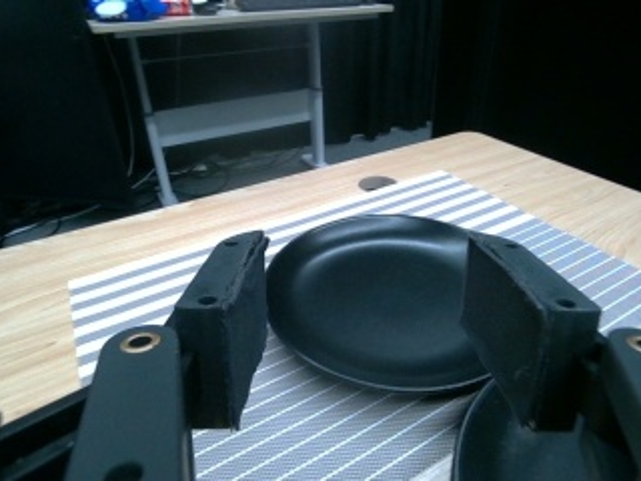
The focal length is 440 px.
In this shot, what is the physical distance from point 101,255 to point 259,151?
1866 mm

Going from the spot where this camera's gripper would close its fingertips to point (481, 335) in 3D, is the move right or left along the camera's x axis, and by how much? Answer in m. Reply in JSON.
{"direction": "right", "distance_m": 0.024}

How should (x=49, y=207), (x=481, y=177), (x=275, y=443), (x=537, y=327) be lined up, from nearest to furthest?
(x=537, y=327)
(x=275, y=443)
(x=481, y=177)
(x=49, y=207)

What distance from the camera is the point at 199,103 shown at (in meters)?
1.85

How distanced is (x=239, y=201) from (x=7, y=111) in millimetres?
1422

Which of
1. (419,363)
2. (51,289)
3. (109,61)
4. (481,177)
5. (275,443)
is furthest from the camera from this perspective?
(109,61)

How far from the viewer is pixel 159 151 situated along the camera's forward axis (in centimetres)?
169.1

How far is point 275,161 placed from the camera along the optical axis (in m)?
2.18

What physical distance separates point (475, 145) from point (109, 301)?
0.54 metres

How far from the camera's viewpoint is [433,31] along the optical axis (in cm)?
229.5

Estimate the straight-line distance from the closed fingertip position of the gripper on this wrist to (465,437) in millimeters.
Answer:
154

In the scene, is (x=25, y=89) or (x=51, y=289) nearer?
(x=51, y=289)

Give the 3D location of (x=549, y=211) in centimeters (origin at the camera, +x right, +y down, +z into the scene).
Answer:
(25.5, -3.2, 48.0)

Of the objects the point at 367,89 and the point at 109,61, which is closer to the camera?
the point at 109,61

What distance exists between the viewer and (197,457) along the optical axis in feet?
0.82

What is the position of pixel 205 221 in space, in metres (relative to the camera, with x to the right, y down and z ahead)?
(-0.126, -0.021, 0.478)

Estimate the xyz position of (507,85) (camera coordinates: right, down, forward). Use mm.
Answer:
(622, -516, 1434)

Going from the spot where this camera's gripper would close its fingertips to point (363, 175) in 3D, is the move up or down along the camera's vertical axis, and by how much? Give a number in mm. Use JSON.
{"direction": "up", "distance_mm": 93}

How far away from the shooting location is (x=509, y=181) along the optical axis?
21.52 inches

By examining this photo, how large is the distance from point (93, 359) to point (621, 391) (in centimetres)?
33.7

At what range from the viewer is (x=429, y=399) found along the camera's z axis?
281mm

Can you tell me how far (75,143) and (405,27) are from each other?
1664mm

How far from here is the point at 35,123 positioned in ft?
4.86

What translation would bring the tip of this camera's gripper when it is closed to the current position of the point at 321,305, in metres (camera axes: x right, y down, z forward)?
(-0.010, 0.044, 0.234)

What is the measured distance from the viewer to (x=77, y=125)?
56.97 inches

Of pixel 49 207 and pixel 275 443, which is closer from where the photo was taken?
pixel 275 443

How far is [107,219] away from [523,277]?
1.86 m
